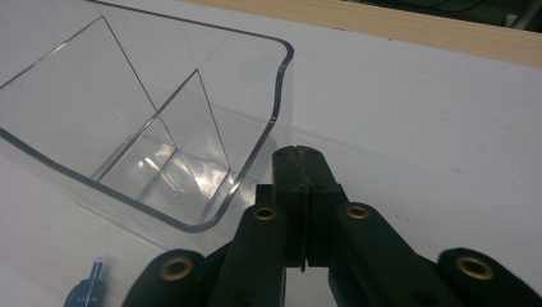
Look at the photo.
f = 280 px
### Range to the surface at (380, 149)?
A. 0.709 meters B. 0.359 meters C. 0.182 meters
C. 0.182 meters

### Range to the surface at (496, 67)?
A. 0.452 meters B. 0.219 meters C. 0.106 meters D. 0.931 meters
B. 0.219 meters

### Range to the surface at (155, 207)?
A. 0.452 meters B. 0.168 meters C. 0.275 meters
B. 0.168 meters

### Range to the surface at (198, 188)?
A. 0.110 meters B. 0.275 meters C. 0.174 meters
C. 0.174 meters

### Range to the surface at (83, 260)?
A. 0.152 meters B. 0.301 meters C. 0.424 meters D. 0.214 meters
A. 0.152 meters

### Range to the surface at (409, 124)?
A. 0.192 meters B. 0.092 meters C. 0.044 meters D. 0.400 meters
A. 0.192 meters

